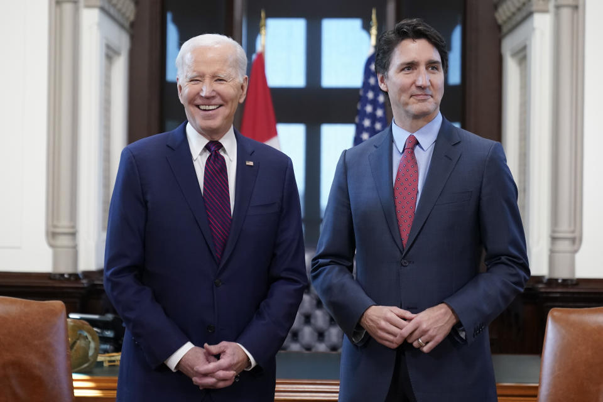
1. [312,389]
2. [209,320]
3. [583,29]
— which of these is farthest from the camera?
[583,29]

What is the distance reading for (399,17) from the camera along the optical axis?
18.4 feet

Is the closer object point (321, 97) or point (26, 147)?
point (26, 147)

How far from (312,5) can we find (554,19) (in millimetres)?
2435

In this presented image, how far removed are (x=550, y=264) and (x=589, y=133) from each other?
0.86m

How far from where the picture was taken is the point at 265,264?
1985 millimetres

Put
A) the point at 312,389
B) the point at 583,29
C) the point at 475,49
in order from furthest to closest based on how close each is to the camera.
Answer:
the point at 475,49
the point at 583,29
the point at 312,389

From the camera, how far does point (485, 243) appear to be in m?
1.96

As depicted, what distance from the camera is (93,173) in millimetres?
4770

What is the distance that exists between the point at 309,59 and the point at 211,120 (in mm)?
4425

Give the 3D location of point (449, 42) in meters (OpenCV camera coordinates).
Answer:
(1.16, -1.24, 5.54)

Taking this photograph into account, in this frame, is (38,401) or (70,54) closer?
(38,401)

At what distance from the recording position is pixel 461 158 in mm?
1999

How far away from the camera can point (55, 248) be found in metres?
4.55

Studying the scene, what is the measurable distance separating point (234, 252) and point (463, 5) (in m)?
4.12

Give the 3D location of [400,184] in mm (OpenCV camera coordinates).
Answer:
(283, -48, 2018)

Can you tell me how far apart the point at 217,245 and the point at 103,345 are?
3.93 feet

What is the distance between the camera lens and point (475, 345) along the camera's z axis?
6.30ft

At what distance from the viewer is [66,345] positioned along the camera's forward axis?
212 centimetres

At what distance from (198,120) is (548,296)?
3074 mm

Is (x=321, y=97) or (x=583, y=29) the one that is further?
(x=321, y=97)

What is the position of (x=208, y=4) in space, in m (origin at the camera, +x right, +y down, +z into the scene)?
(-0.74, -1.57, 5.62)

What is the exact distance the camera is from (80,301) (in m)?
4.48
